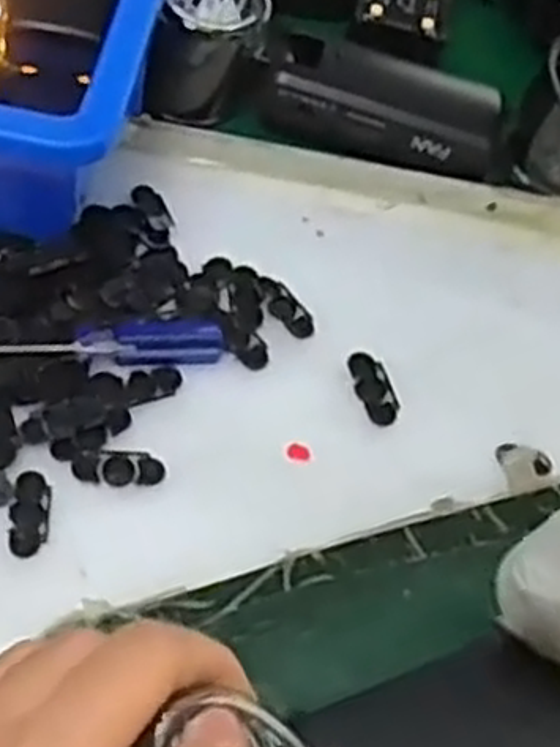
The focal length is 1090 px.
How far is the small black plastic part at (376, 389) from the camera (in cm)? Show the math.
Edge pixels: (358, 351), (388, 426)
Actual size ≈ 2.9 cm
Size in the image = √((388 − 358)² + (426 − 351)²) = 81 px
Distance from the camera = focal length × actual size / size in the image = 1090 × 2.9 / 81 = 39.0 cm
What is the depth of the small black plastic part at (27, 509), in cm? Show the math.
Edge pixels: (32, 471), (25, 558)
Actual size ≈ 2.8 cm
Size in the image = √((32 − 25)² + (558 − 471)²) = 87 px
Distance from the camera = focal length × actual size / size in the image = 1090 × 2.8 / 87 = 35.1 cm
